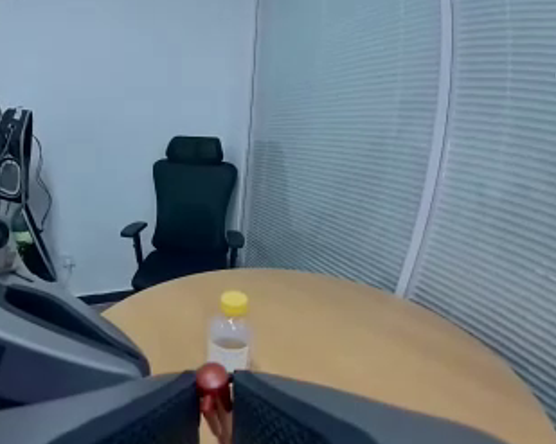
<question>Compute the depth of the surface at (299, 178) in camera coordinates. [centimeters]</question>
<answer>Its depth is about 128.9 centimeters.</answer>
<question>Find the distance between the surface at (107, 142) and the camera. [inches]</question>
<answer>The depth is 55.4 inches.</answer>
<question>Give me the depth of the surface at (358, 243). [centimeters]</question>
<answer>That's 103.1 centimeters.</answer>
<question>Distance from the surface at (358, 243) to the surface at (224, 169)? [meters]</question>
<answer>Around 0.962 meters, point to point.</answer>
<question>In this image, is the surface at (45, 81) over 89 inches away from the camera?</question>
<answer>No</answer>
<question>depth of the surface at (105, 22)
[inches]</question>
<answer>It's about 46.3 inches away.</answer>
